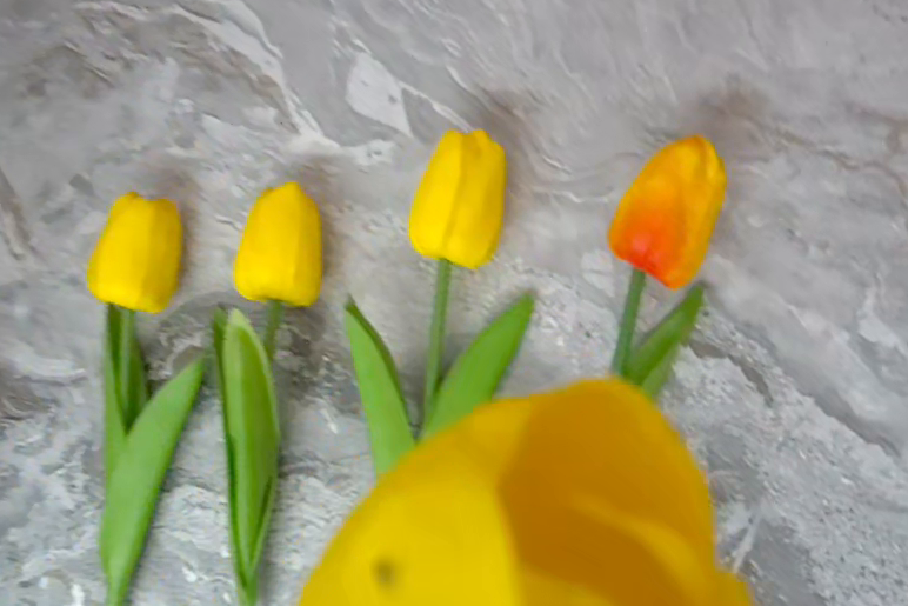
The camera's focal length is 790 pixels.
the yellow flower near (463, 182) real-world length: 44 millimeters
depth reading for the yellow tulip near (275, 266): 294 millimeters
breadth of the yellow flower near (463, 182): 30 millimeters
